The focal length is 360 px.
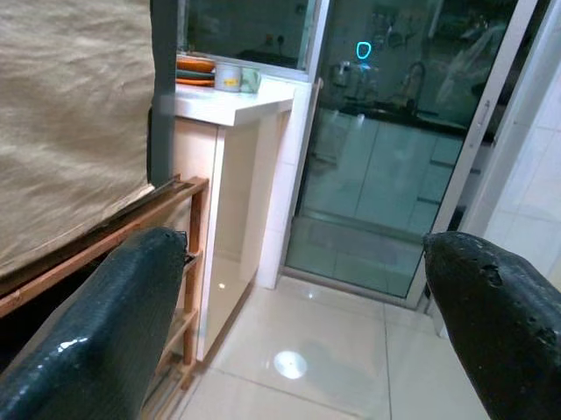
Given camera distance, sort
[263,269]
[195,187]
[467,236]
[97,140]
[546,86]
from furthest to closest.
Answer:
[263,269]
[546,86]
[195,187]
[97,140]
[467,236]

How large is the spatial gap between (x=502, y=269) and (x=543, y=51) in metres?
1.258

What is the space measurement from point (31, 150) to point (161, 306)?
0.349 m

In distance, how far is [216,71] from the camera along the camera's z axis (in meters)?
1.029

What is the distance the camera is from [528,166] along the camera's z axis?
3.401 feet

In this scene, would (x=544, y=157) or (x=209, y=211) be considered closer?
(x=209, y=211)

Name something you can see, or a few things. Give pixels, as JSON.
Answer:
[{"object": "glass door", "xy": [386, 167]}]

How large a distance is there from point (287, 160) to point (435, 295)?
1.152 m

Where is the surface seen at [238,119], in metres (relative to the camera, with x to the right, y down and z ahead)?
(-0.089, -0.188, 0.765)

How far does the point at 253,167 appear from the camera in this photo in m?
0.992

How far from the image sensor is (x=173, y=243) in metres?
0.089

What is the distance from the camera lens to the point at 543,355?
61 mm

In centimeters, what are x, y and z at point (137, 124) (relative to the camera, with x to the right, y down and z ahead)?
(-20.2, -11.6, 50.1)

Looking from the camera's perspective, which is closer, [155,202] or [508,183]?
[155,202]

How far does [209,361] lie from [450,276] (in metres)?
1.110

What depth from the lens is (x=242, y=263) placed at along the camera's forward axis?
1121mm

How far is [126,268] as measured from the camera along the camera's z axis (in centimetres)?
7.1

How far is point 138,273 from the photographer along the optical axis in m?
0.071
